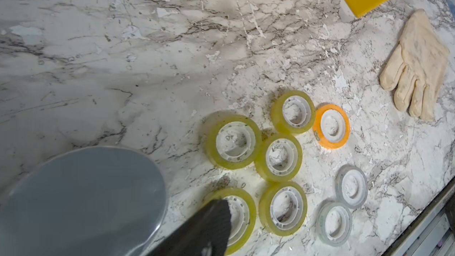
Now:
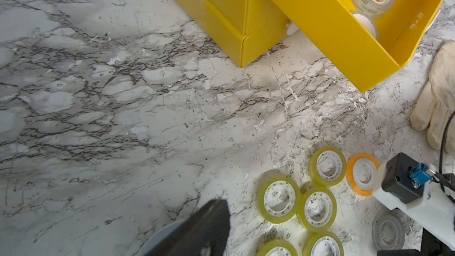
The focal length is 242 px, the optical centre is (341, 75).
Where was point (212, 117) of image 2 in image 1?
[149, 35]
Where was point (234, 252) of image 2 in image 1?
[172, 201]
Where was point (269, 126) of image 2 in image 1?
[226, 60]
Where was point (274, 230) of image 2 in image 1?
[226, 179]
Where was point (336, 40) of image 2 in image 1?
out of view
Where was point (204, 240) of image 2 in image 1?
on the gripper
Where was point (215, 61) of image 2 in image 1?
out of view
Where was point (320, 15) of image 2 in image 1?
out of view
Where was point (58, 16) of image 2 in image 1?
out of view
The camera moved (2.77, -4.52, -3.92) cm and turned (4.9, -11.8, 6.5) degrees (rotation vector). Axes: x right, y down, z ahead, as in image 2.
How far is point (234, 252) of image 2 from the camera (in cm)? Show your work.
Match in image 1: (172, 201)
Lens distortion: small, but non-square pixels can throw off triangulation
Depth ≈ 25.5 cm
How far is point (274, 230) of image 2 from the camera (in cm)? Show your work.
Match in image 1: (226, 179)
Lens distortion: small, but non-square pixels can throw off triangulation
Depth ≈ 27.5 cm
